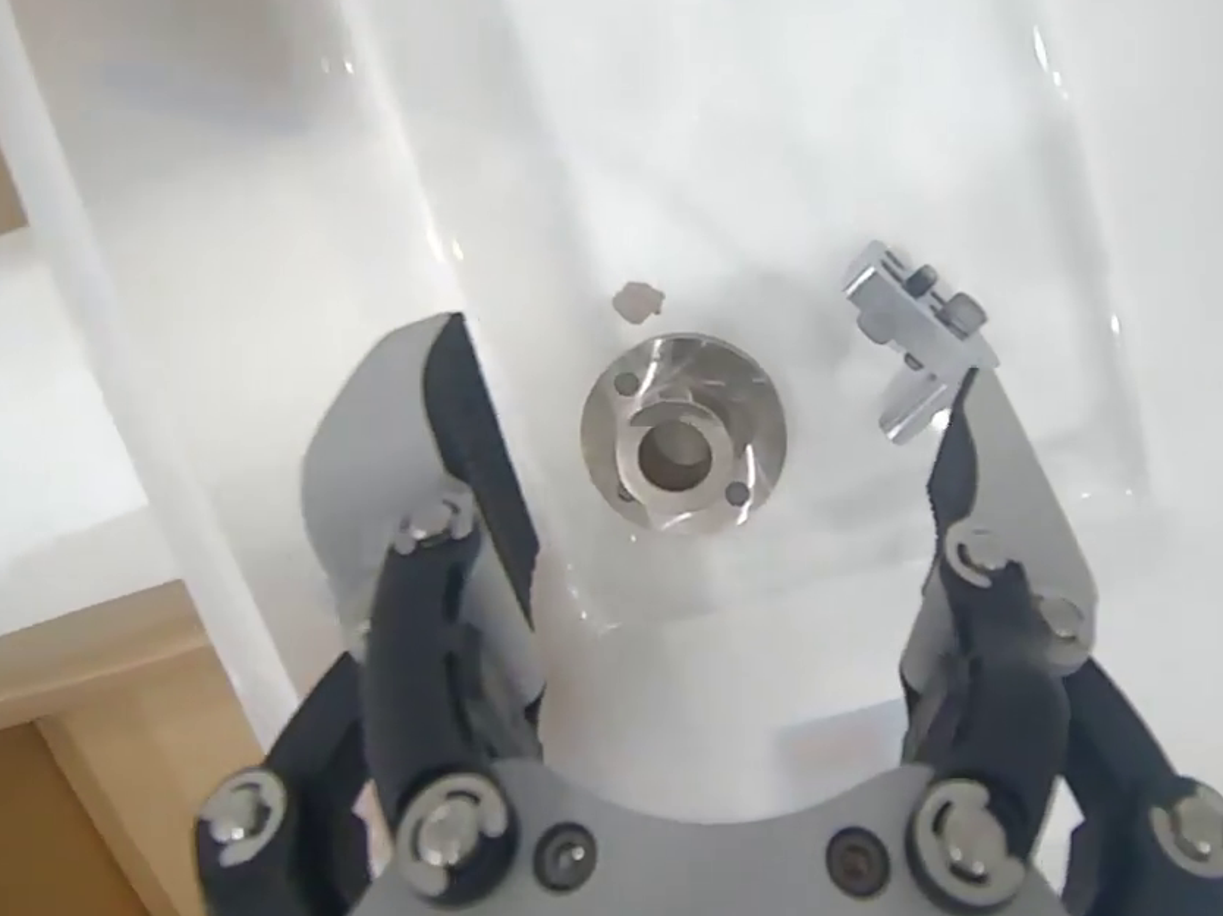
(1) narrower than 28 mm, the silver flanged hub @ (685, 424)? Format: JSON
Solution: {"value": false}
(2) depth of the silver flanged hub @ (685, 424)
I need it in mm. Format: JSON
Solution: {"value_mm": 187}
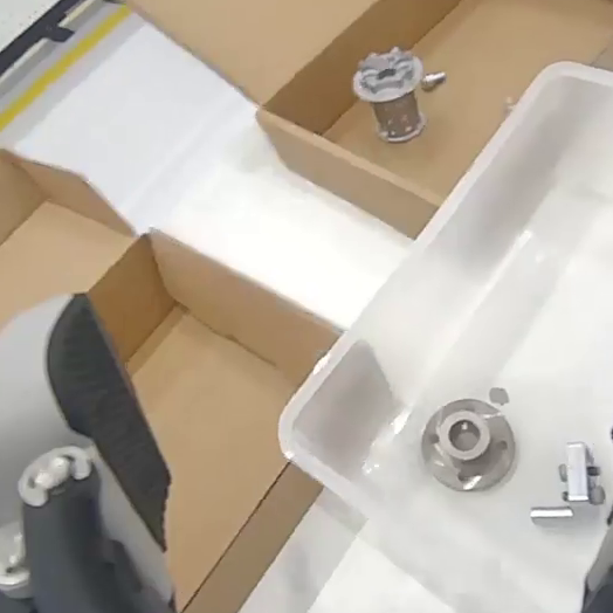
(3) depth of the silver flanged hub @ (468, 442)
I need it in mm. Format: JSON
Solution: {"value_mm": 343}
